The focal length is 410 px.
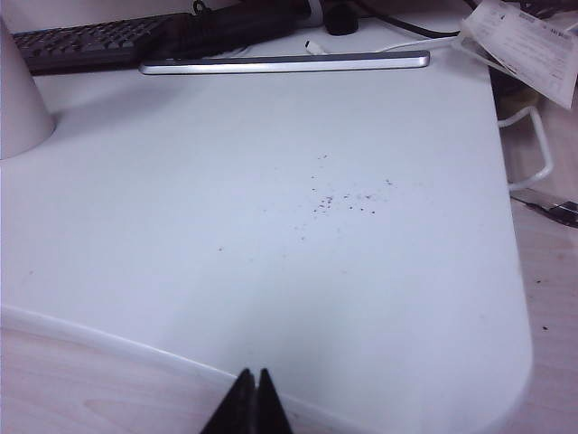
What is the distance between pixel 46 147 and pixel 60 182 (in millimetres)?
68

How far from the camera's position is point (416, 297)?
0.182m

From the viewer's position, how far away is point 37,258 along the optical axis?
240mm

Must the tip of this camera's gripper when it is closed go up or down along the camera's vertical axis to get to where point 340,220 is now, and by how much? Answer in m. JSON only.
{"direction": "up", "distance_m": 0.035}

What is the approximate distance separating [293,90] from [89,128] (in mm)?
183

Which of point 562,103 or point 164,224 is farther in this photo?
point 562,103

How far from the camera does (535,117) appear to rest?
30.6 cm

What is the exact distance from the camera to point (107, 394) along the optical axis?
0.192 metres

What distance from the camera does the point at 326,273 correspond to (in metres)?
0.201

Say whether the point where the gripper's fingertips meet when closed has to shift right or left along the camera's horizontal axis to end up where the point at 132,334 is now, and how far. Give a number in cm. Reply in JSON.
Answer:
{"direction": "left", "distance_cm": 6.5}

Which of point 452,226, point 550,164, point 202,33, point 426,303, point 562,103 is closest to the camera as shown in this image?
point 426,303

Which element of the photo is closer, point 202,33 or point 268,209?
point 268,209

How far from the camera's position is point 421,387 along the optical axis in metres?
0.153

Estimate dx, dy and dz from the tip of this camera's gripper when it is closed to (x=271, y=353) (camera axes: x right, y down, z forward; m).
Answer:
(-0.001, 0.021, 0.076)

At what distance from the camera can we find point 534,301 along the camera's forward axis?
0.237m

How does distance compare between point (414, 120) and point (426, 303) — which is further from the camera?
point (414, 120)

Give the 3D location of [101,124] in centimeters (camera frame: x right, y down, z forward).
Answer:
(-17.1, -8.1, 36.7)

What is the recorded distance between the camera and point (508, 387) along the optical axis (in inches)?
5.83

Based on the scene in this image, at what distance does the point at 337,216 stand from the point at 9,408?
0.188 m

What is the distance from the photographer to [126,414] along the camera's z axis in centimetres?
18.4

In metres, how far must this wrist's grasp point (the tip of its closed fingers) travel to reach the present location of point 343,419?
0.069

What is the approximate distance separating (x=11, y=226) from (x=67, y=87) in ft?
0.796

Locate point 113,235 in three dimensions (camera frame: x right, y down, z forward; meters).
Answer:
(-0.108, 0.012, 0.247)

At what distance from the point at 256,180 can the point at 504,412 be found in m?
0.184

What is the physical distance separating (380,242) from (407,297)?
3.6 cm

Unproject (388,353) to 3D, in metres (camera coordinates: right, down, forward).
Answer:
(0.038, 0.055, 0.165)

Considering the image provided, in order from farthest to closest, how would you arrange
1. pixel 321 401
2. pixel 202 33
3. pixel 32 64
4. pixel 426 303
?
pixel 32 64, pixel 202 33, pixel 426 303, pixel 321 401
